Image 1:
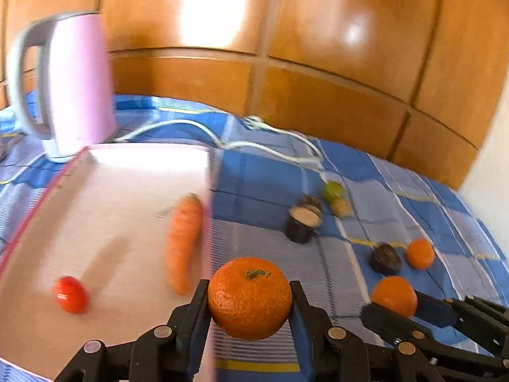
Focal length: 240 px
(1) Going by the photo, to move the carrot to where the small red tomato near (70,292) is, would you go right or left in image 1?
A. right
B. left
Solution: B.
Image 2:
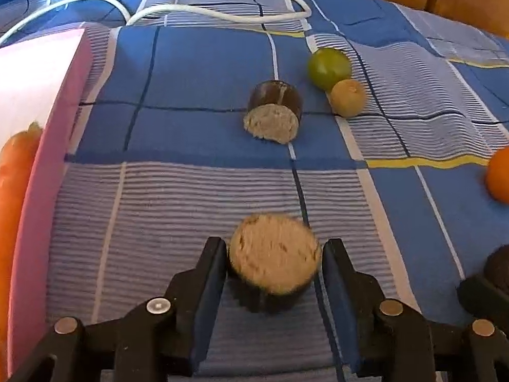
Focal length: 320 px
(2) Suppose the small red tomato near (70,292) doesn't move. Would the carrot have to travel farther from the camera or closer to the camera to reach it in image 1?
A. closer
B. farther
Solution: A.
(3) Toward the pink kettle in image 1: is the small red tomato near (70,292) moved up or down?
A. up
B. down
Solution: A.
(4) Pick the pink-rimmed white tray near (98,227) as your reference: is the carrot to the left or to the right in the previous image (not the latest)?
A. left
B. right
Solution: B.
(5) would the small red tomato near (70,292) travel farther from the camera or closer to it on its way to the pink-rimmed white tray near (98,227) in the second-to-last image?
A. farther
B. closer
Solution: A.
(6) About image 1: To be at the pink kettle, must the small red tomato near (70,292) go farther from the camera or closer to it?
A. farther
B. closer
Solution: A.
